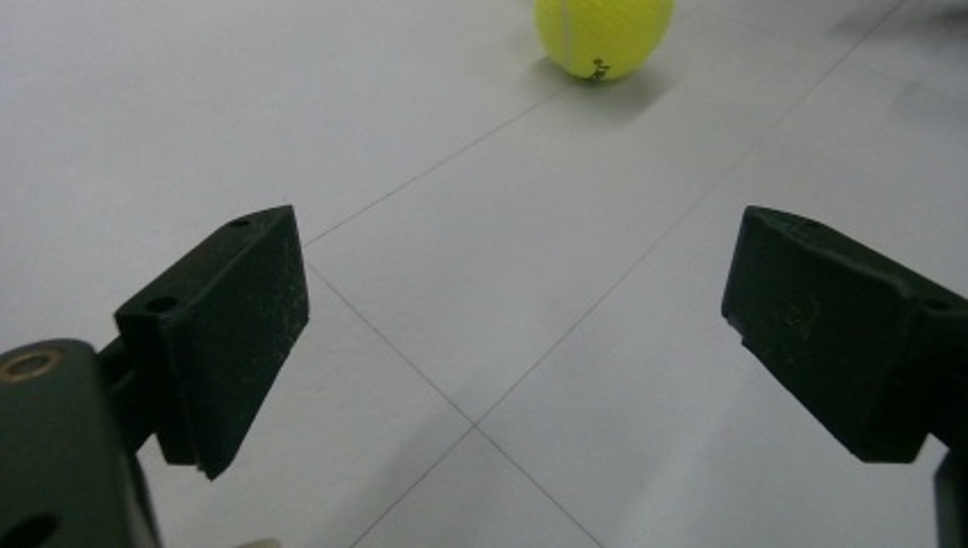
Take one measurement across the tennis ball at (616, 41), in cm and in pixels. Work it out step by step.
Actual size: about 5.4 cm
Edge pixels: (542, 41), (658, 41)
Size in the image = 658 - 542 = 116 px
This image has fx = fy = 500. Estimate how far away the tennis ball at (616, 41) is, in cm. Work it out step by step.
Distance from the camera = focal length * actual size / size in the image = 500 * 5.4 / 116 = 23.3 cm
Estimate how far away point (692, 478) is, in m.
0.130
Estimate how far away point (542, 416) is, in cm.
13.8
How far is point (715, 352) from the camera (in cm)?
15.5
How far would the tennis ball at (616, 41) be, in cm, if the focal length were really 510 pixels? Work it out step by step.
Distance from the camera = focal length * actual size / size in the image = 510 * 5.4 / 116 = 23.7 cm
